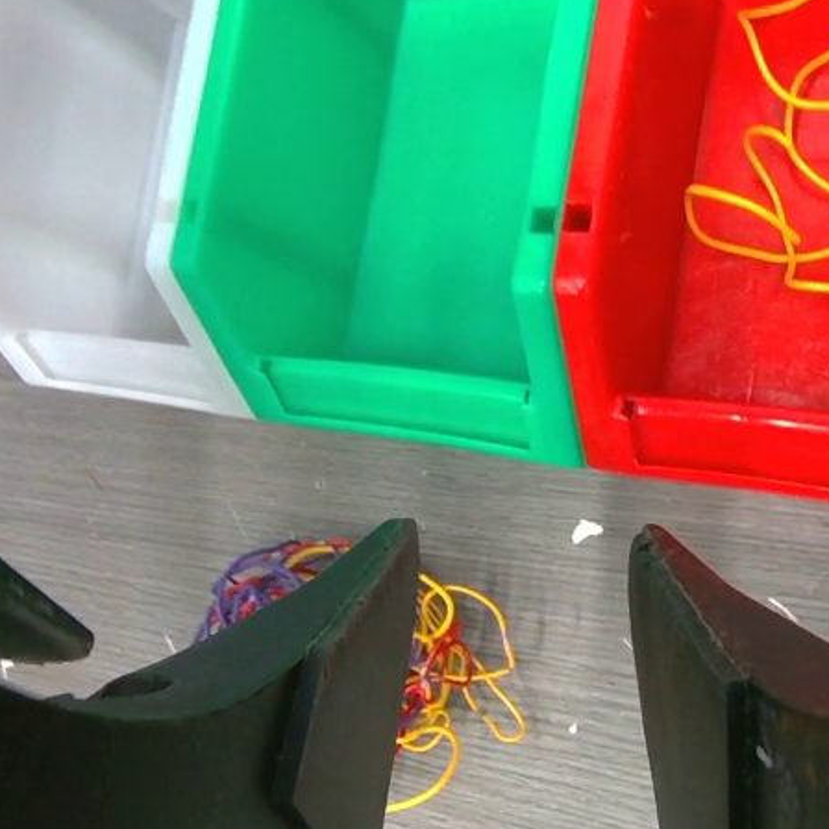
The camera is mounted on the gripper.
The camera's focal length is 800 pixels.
**Question:** What is the depth gap between the gripper fingertips and the white bin at pixel x=73, y=54, along the approach direction only?
**Answer:** approximately 0.237 m

**Question:** How far to the side of the end effector does the white bin at pixel x=73, y=54 lie?
**Answer:** left 0.178 m

